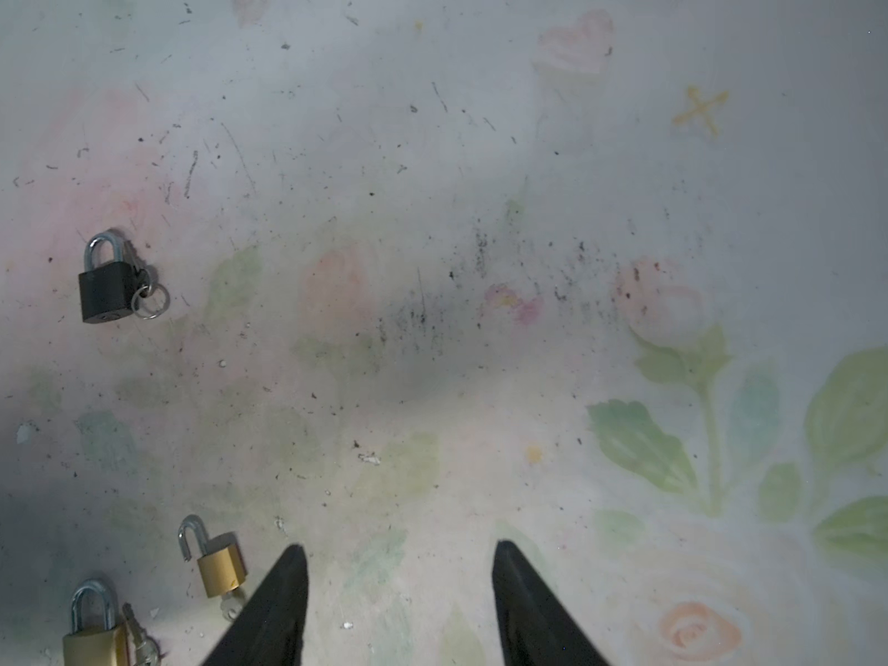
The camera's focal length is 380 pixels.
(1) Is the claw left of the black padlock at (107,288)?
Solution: No.
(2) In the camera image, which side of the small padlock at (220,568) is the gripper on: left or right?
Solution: right
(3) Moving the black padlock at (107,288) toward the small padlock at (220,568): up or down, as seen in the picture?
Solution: down
